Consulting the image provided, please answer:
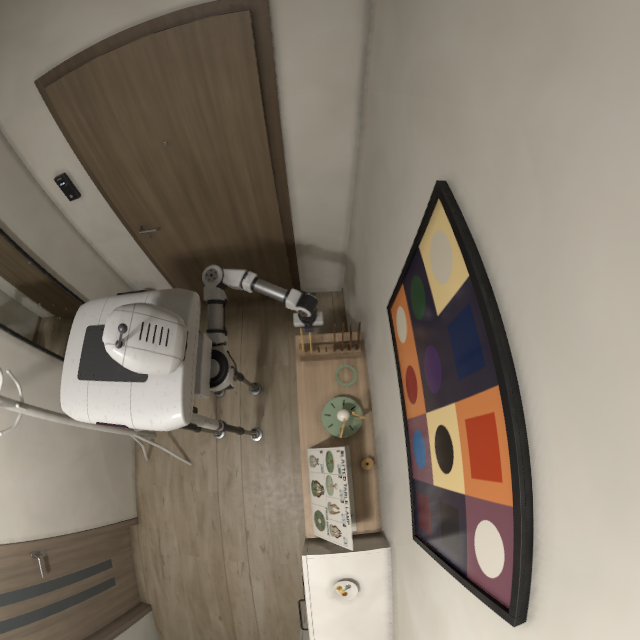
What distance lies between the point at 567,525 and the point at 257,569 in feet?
7.143

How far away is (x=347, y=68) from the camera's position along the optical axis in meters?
0.821

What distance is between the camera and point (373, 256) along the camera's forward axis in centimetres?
112.5

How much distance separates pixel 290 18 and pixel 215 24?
0.833 feet

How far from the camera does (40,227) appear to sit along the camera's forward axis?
1.051 meters

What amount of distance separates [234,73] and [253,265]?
1.275 metres

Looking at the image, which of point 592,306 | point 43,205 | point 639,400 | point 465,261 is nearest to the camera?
point 639,400

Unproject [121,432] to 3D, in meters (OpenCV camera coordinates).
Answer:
(-1.142, 0.647, 1.338)

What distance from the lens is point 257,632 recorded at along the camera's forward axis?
1.267 m

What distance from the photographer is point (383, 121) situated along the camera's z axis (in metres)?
0.746

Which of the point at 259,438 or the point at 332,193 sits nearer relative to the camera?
the point at 332,193

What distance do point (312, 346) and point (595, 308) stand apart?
128.9 cm

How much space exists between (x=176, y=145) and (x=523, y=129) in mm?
1286

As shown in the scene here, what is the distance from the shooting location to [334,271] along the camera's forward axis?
214.3 cm

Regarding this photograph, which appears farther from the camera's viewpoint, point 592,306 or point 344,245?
point 344,245

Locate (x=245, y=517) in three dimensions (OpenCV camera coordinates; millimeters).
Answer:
(-523, 1386, 1696)

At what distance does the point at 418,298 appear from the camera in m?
0.629

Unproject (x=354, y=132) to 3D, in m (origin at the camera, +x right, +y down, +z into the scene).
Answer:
(0.152, -0.824, 1.106)

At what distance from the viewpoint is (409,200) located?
64.9 cm

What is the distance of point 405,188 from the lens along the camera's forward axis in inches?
26.16

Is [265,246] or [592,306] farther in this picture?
[265,246]

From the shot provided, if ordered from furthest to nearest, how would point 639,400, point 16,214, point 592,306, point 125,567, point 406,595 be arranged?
point 125,567 → point 16,214 → point 406,595 → point 592,306 → point 639,400

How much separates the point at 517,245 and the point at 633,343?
18.8 cm
